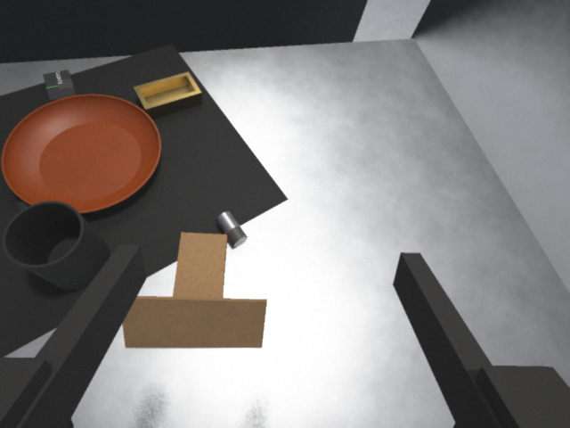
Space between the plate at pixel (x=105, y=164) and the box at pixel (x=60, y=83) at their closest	1.6 cm
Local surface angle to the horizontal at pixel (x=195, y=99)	89°
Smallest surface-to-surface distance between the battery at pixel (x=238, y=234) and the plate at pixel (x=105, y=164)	12.0 cm
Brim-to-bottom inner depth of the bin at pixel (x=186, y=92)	2.1 cm
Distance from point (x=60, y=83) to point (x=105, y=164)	17.8 cm
